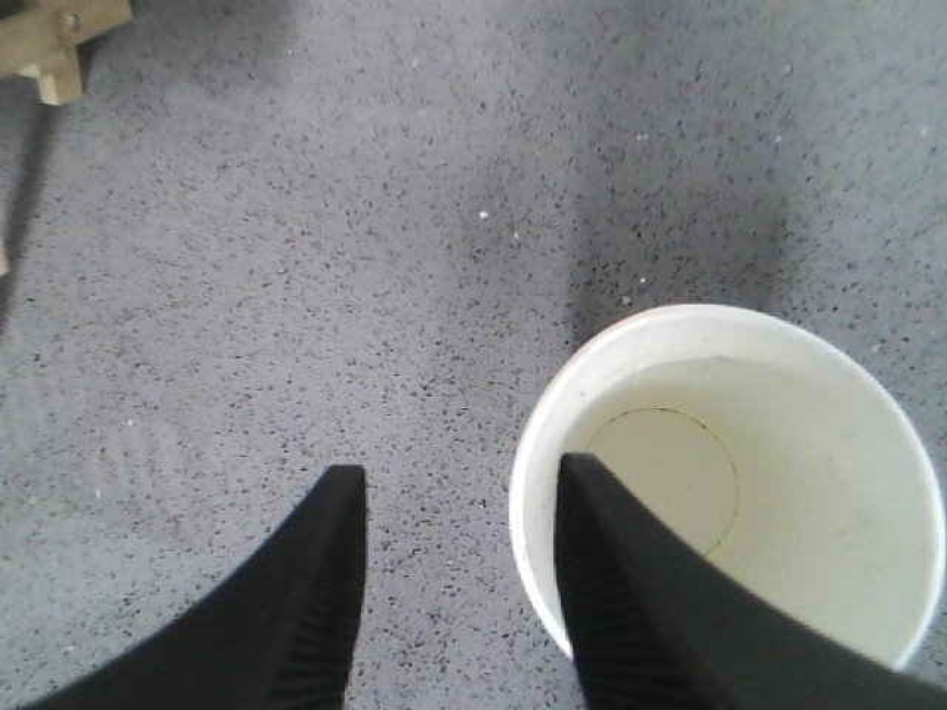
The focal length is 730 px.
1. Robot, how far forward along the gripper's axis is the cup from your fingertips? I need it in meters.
roughly 0.098 meters
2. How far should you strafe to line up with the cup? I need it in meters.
right: 0.094 meters
